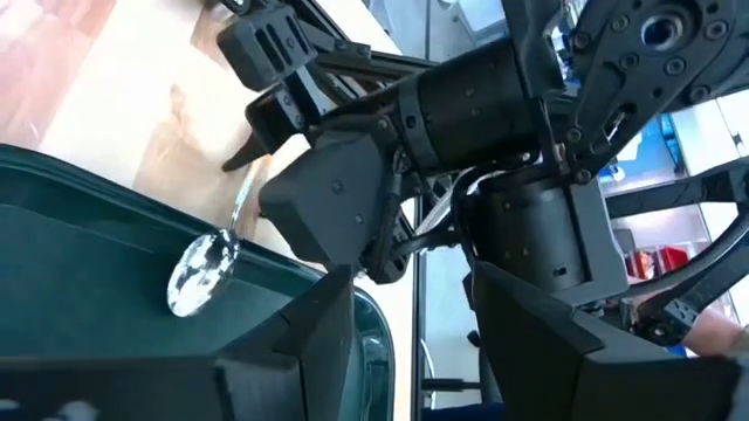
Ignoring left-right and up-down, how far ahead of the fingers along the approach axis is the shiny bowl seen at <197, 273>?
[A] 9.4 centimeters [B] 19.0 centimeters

[A]

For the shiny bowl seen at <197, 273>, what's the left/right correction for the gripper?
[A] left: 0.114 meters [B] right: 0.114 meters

[A]

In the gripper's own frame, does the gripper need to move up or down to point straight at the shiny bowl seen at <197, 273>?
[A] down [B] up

[A]

